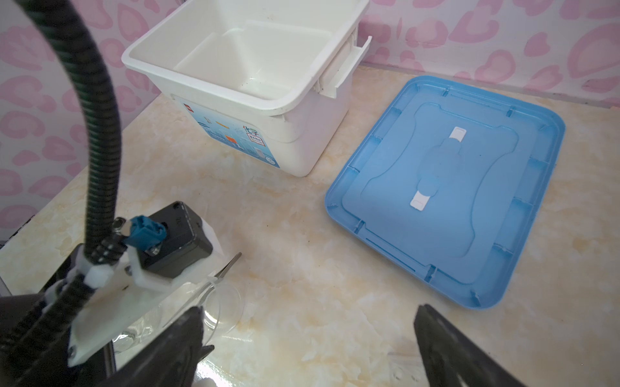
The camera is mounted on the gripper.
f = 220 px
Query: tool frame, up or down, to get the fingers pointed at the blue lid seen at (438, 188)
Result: down
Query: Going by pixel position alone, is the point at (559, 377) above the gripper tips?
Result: no
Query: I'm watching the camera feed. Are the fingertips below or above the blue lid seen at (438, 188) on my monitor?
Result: below
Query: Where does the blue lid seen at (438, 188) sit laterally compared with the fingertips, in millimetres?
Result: 198 millimetres right
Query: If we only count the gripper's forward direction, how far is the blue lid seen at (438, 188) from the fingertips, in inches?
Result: about 9.1 inches
